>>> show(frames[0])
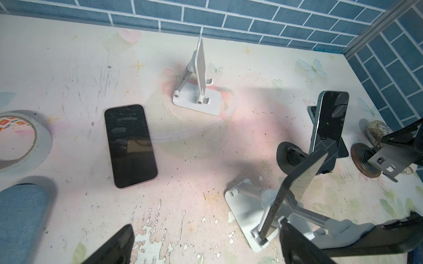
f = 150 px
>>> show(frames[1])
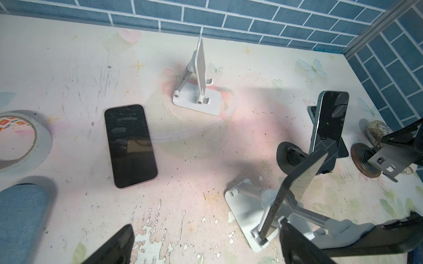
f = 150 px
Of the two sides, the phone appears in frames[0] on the left.
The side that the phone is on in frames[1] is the left.
